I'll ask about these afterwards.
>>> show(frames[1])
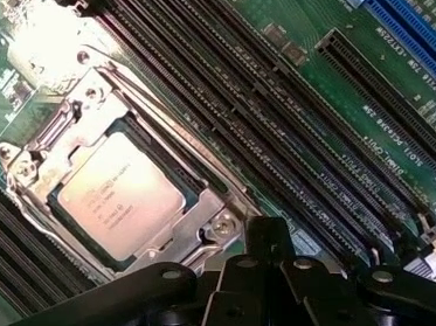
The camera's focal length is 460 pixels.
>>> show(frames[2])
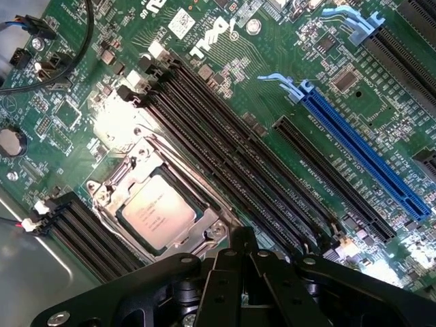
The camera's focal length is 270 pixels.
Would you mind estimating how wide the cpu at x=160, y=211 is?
37 millimeters.
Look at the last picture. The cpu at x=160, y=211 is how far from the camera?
176 millimeters.
